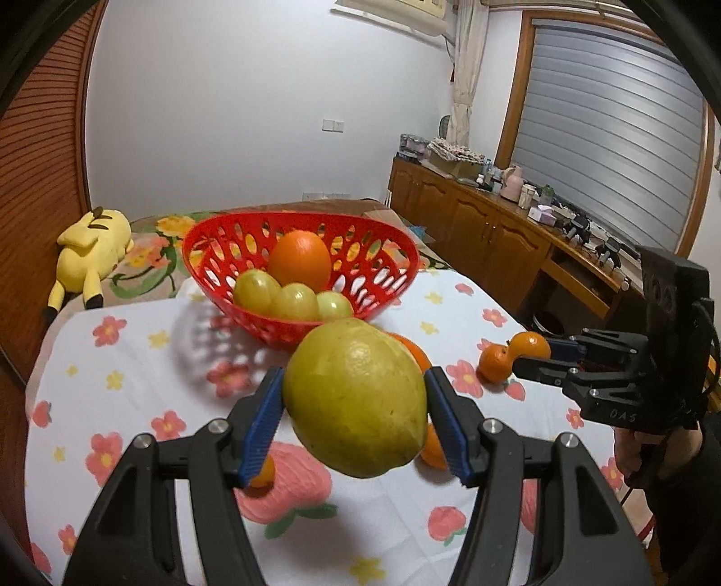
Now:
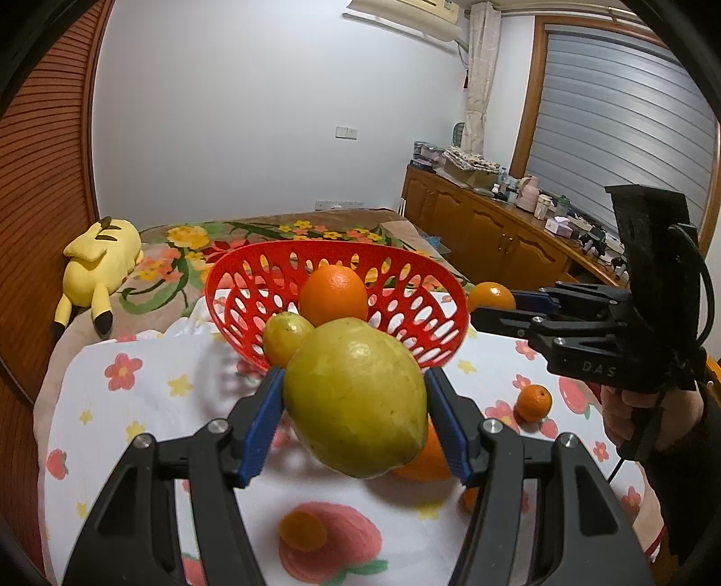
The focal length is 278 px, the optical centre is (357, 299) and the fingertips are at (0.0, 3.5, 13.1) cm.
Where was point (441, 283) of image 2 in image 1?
[399, 245]
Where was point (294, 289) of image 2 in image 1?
[266, 254]
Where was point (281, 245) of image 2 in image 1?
[255, 216]
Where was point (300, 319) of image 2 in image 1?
[266, 275]
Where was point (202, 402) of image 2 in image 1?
[177, 352]
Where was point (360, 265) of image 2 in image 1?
[327, 234]
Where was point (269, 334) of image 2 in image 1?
[238, 288]
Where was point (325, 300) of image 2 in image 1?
[290, 261]
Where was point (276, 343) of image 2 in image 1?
[243, 295]
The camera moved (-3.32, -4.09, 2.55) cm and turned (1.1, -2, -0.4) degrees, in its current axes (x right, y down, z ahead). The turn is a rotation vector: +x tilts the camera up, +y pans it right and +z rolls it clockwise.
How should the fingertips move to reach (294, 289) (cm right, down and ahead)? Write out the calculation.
In image 1: (266, 254)
Lens distortion: small
With the camera's turn undone = (266, 254) rotated by (-1.1, 2, 0.4) degrees = (277, 259)
Disparity in y = 259 − 289 = -30 px
Pixels from centre = 259 − 299 = -40 px
Depth = (focal length × move down − pixels from centre × move ahead) ÷ disparity = (278 × (-4.09) − (-40) × 2.55) ÷ (-30) = (-1137.02 − (-102)) ÷ (-30) = -1035.02 ÷ (-30) = 34.5 cm
Right of the camera = (x − centre x) × depth ÷ focal length = (294 − 357) × 34.5 ÷ 278 = -7.8 cm
Down from the camera = (y − centre y) × depth ÷ focal length = (289 − 299) × 34.5 ÷ 278 = -1.2 cm
From the fingertips = (right, down, depth) − fingertips = (-7.8, -1.2, 34.5) − (0.0, 3.5, 13.1) = (-7.8, -4.7, 21.4) cm
Would the fingertips close on that exact spot? no
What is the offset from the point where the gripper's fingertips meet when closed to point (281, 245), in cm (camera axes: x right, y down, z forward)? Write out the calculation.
In image 1: (255, 216)
Lens distortion: too large to triangulate
Estimated depth ≈ 32.7 cm
Right of the camera ≈ -9.2 cm
Down from the camera ≈ -6.6 cm
From the fingertips = (right, down, depth) − fingertips = (-9.2, -6.6, 32.7) − (0.0, 3.5, 13.1) = (-9.2, -10.1, 19.6) cm
Would the fingertips close on that exact spot? no
